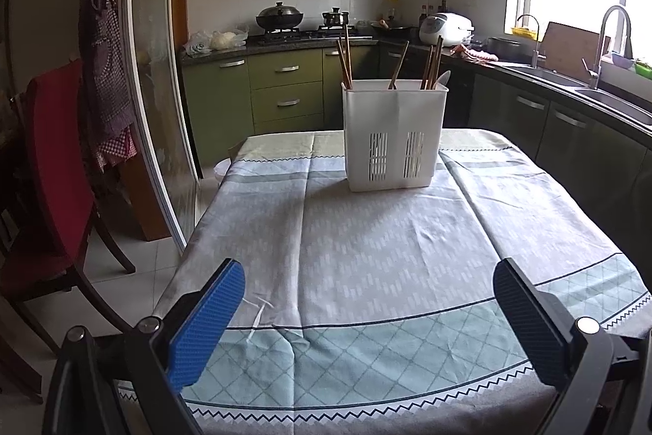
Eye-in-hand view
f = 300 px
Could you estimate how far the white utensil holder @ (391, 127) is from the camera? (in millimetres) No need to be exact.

The camera is 409 mm from the white utensil holder @ (391, 127).

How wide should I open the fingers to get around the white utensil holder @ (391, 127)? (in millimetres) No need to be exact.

Something like 137 mm.

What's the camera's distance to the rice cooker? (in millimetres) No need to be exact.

Estimated at 1562 mm.

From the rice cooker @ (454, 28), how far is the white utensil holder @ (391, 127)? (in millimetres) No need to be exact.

About 1485 mm, straight-line.

